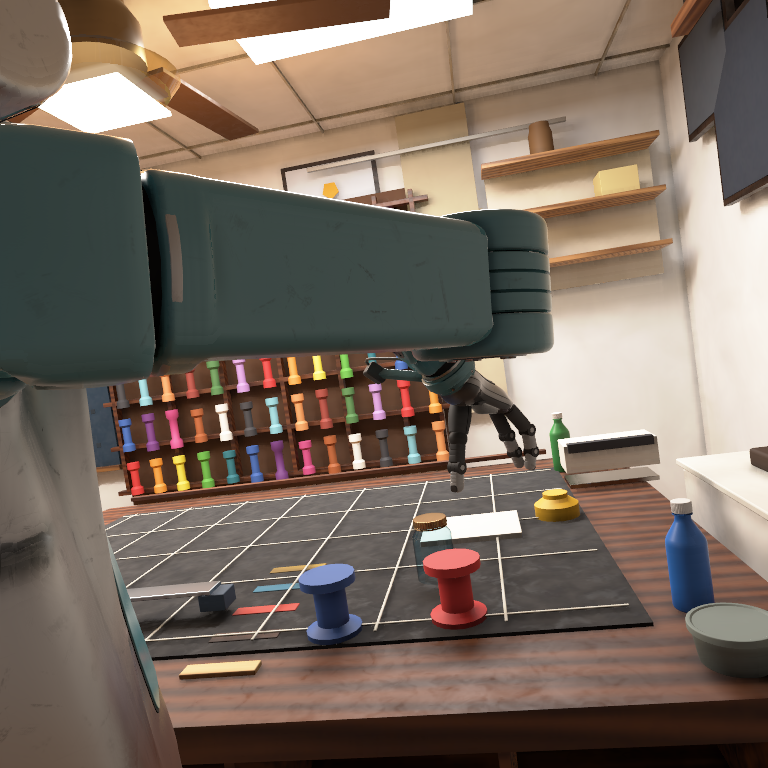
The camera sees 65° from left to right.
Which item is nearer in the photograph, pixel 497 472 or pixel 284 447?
pixel 497 472

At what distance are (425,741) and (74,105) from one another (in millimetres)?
2062

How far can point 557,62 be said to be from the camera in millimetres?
3008

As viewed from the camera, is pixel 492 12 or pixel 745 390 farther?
pixel 745 390

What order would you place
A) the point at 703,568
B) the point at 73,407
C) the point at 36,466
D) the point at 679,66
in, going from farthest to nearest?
the point at 679,66 → the point at 703,568 → the point at 73,407 → the point at 36,466

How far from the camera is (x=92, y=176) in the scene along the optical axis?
20.2cm

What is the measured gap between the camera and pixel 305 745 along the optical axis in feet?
2.46

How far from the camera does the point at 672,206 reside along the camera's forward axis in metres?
3.19

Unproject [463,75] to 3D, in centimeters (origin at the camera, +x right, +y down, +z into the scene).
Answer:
(39.4, -152.9, 299.8)

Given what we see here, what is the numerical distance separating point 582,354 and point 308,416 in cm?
157.5

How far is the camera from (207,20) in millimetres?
1918

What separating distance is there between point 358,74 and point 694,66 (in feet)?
4.78

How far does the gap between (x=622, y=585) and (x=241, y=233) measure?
3.110ft

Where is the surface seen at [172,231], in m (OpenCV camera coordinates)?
(-0.076, -0.055, 0.219)

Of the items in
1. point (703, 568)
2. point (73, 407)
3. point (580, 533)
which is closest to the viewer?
point (73, 407)

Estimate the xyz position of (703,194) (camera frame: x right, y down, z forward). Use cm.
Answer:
(149.1, -88.4, 282.4)

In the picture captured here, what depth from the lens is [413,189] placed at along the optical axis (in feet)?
10.84

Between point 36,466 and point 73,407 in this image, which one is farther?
point 73,407

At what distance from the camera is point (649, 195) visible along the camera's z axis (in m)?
3.01

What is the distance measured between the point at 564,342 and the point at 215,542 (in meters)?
2.33

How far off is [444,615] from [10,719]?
29.86 inches

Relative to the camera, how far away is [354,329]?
0.919 ft

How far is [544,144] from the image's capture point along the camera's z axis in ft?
9.94
